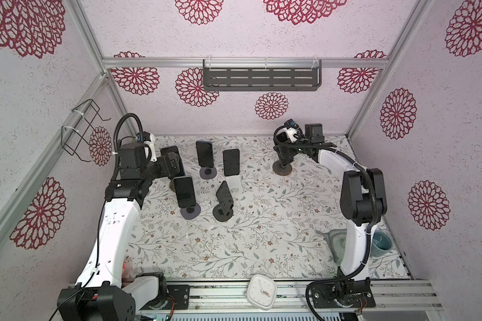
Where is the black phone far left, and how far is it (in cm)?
(181, 169), 97.7 cm
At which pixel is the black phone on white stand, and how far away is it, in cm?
(230, 155), 96.0 cm
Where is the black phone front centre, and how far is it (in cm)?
(226, 200), 102.6 cm
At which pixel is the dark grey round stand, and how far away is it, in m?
(222, 212), 0.885 m
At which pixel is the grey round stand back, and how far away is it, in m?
(207, 173), 1.084 m
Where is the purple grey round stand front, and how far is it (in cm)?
(189, 213), 95.2 cm
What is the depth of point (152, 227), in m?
0.914
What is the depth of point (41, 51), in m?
0.666
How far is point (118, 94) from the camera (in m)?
1.058
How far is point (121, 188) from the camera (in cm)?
52.5
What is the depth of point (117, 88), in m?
1.044
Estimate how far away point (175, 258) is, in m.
0.840
